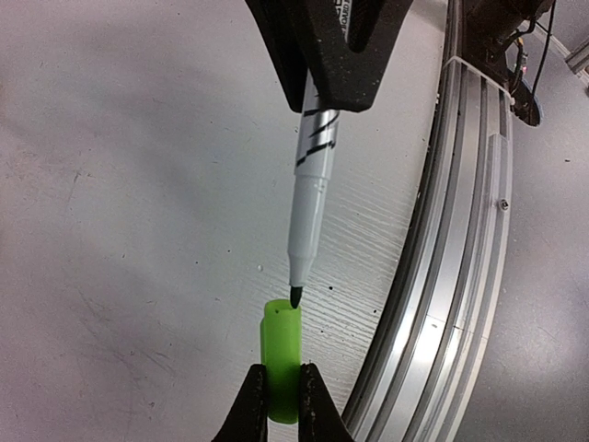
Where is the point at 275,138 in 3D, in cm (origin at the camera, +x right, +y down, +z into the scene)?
(-0.8, -5.9, 23.5)

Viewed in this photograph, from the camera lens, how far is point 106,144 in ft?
0.687

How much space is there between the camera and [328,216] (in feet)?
0.737

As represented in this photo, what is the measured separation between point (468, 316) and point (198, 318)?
7.90 inches

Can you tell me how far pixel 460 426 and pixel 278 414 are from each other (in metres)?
0.198

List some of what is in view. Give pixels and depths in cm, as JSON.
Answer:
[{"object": "marker", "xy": [308, 198], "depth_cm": 7.9}, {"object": "green cap", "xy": [281, 343], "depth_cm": 8.4}]

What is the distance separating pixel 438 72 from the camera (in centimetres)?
29.9

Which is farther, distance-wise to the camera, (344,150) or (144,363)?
(344,150)

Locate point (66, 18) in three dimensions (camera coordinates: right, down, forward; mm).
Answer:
(-241, -215, 237)

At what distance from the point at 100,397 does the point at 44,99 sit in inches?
9.74

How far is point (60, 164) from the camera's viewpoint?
0.198 meters

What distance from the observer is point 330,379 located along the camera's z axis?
7.56 inches

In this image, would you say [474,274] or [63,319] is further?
[474,274]

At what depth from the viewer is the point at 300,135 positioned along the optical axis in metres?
0.080

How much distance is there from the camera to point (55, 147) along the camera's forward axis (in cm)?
20.0

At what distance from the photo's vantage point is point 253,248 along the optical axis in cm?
20.9

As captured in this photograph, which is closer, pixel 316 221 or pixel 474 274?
pixel 316 221

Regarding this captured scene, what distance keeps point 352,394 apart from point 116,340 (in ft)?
0.537
